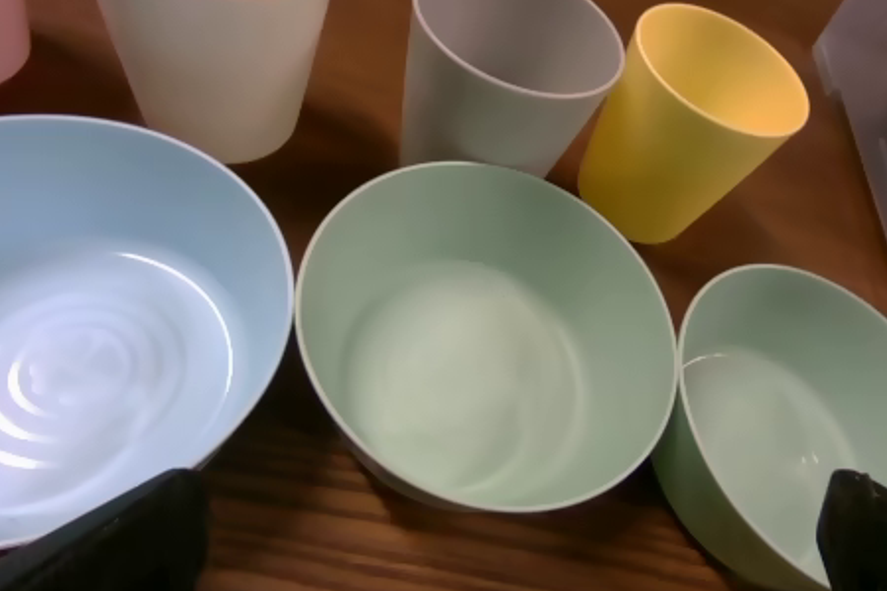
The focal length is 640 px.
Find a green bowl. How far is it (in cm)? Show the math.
Location: (476, 331)
Edge pixels: (473, 506), (500, 168)
Size in the image = sqrt((500 - 473)^2 + (506 - 168)^2) = 339 px
Real size ≈ 11.4 cm
Distance = focal length * real size / size in the image = 640 * 11.4 / 339 = 21.5 cm
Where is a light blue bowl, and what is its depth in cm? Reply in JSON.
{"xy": [56, 322], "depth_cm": 19.3}
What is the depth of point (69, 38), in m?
0.258
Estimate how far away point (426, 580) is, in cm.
18.8
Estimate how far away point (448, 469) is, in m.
0.207
